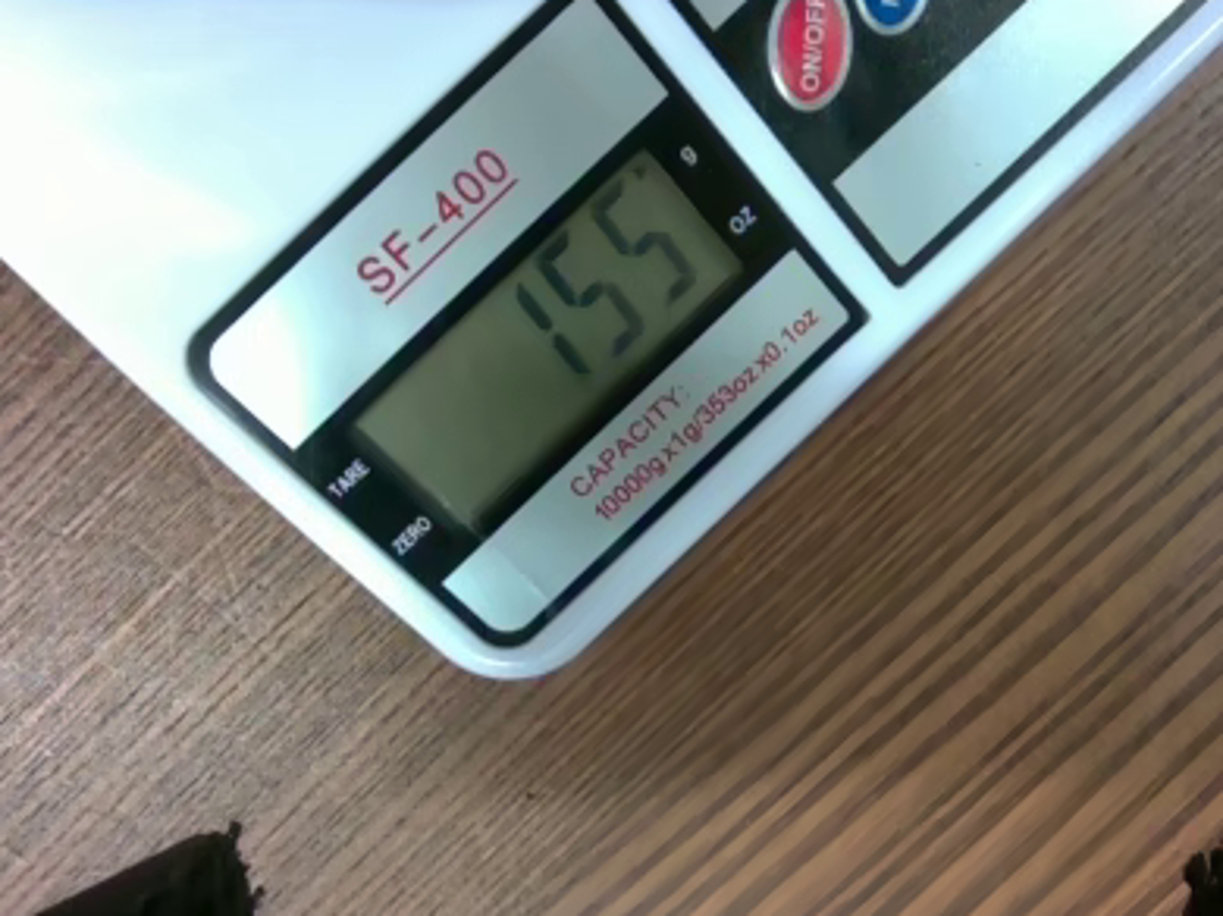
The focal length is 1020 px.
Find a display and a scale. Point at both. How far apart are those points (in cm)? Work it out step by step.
Display: at (553, 343), depth: about 13.0 cm
Scale: at (500, 233), depth: about 12.5 cm
Difference across the image: about 1.4 cm
Depth difference = 13.0 - 12.5 = 0.5 cm
Straight-line distance = sqrt(difference across the image^2 + depth difference^2) = sqrt(1.4^2 + 0.5^2) = 1.5 cm
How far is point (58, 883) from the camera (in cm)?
15.1
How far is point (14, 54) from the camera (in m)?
0.112
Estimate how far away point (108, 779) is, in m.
0.150
